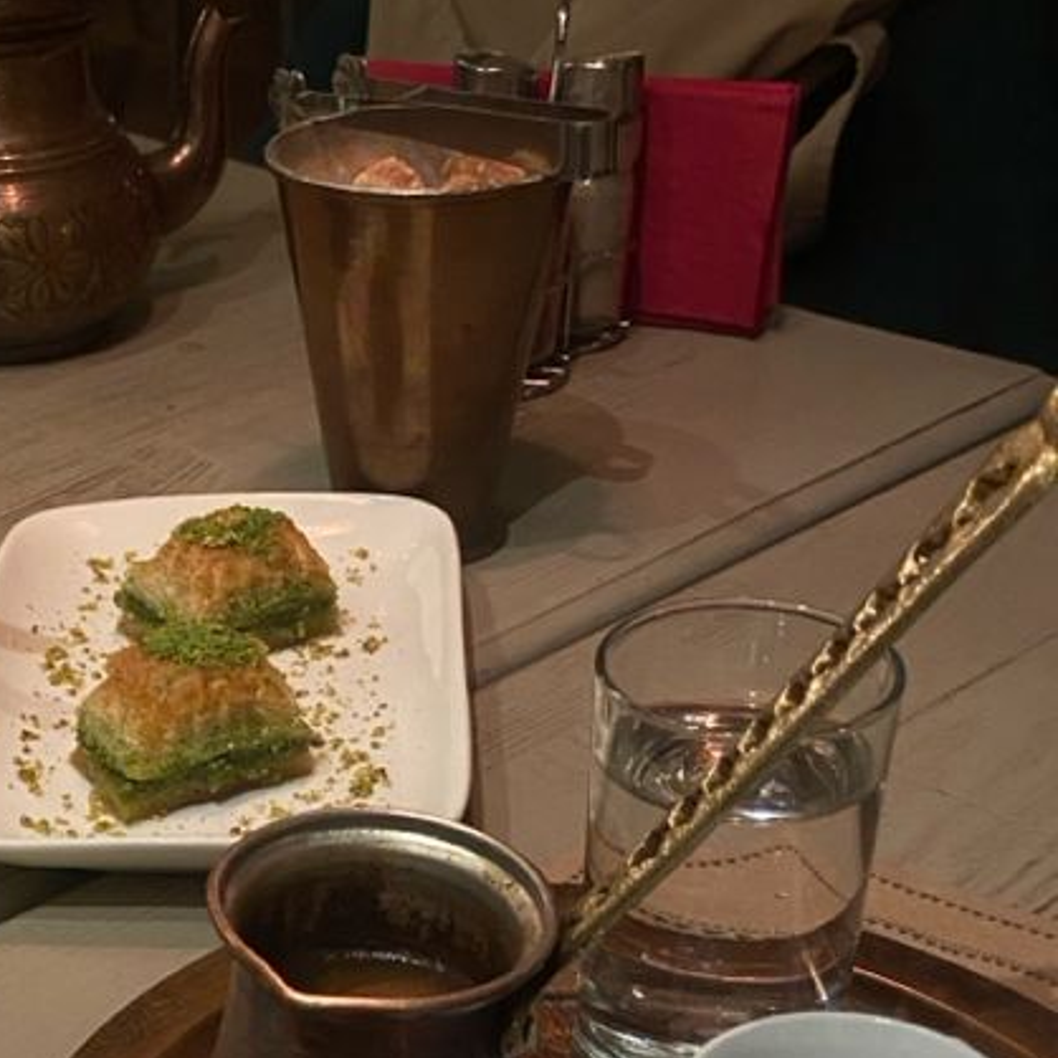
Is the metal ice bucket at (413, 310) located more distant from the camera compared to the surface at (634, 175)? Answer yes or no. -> No
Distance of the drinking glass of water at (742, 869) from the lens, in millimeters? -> 708 millimeters
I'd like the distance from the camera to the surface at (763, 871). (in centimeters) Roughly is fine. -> 71 centimeters
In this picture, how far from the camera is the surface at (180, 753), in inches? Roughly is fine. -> 31 inches
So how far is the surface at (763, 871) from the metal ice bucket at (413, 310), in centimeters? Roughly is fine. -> 25 centimeters
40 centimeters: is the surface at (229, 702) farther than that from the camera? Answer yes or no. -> Yes
